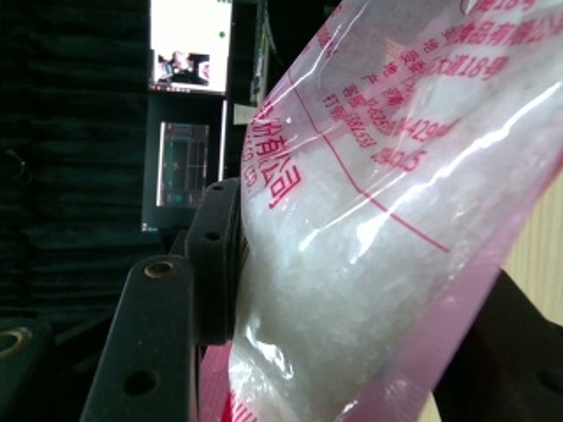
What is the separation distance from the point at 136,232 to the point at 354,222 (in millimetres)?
2186

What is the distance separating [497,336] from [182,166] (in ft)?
5.621

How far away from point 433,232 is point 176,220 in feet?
5.685

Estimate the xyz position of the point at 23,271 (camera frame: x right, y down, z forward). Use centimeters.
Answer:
(-144.6, 34.1, 208.6)

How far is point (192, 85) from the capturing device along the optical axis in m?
1.663

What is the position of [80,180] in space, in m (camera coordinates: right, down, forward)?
(-1.098, -0.168, 2.042)

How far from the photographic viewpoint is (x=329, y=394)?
0.217 feet

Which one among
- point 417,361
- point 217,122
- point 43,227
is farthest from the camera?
point 43,227

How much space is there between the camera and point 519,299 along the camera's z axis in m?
0.067

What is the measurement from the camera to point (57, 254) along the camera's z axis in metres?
2.087

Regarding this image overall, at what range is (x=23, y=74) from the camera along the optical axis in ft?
6.411

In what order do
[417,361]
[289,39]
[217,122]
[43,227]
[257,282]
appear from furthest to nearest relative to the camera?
[43,227], [217,122], [289,39], [257,282], [417,361]

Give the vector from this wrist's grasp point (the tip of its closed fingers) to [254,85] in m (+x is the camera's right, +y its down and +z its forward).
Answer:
(-0.112, -0.489, 1.345)

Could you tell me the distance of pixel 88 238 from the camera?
6.844 ft

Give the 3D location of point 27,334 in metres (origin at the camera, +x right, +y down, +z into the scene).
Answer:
(-0.040, 0.019, 0.058)

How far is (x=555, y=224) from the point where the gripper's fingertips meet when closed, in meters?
0.213

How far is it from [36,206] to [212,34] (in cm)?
134.3

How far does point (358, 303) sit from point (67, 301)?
2452 millimetres

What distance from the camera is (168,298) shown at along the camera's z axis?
2.63 inches

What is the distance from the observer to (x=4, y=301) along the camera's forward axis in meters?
2.099

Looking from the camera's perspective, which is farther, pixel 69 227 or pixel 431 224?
pixel 69 227

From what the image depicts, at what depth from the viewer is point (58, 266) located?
6.877 feet

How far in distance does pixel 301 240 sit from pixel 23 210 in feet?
7.952

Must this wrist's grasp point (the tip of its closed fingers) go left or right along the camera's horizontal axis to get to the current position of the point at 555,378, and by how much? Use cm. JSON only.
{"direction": "right", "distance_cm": 3.0}

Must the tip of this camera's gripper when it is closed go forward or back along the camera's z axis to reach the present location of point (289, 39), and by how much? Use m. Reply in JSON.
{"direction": "forward", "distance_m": 1.096}

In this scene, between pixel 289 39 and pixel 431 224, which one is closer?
pixel 431 224

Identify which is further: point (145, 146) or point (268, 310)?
point (145, 146)
